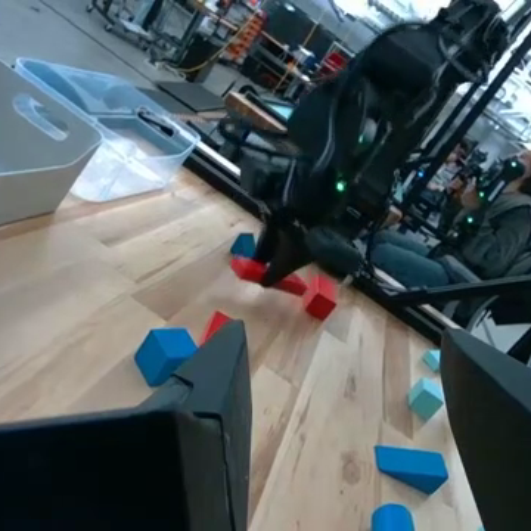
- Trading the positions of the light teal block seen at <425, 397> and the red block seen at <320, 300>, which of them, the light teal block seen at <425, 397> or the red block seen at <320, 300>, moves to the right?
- The red block
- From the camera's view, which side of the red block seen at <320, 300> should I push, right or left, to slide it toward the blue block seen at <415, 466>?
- Left
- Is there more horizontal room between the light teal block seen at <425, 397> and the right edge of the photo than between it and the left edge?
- No
